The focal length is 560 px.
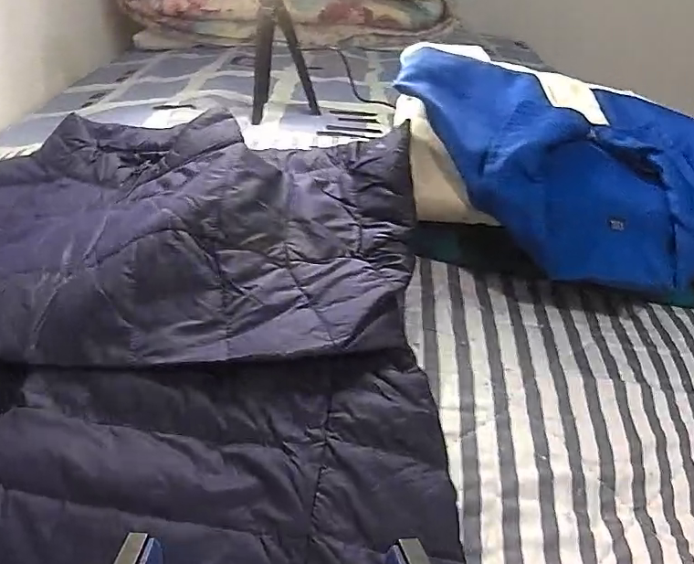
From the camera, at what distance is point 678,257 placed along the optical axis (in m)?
0.38

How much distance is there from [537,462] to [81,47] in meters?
1.25

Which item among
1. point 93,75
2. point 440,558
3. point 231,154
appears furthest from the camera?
point 93,75

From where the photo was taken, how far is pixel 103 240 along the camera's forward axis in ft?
1.28

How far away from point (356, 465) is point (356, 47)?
3.544ft

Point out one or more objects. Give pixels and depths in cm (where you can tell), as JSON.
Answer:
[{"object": "striped bed", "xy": [627, 451], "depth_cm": 31.0}, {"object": "blue jacket", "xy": [581, 175], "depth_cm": 39.9}, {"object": "ring-light tripod", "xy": [264, 63]}, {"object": "navy puffer jacket", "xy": [117, 405], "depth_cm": 28.9}]

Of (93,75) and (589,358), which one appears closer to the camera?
(589,358)

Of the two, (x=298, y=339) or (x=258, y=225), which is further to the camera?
(x=258, y=225)

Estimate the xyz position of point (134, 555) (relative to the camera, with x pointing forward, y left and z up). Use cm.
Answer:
(9.6, 4.1, -5.3)

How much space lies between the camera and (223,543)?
23.0cm

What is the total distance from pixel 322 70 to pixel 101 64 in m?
0.61

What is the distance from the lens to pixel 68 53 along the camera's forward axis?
1.07m

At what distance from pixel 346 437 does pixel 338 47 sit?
106.1cm

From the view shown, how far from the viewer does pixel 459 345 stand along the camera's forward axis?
37.4 cm

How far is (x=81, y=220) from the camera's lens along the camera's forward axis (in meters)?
0.43

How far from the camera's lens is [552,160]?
0.40 meters

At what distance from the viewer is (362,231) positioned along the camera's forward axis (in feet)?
1.35

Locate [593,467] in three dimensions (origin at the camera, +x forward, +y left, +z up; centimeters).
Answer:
(29.9, -14.8, -10.0)
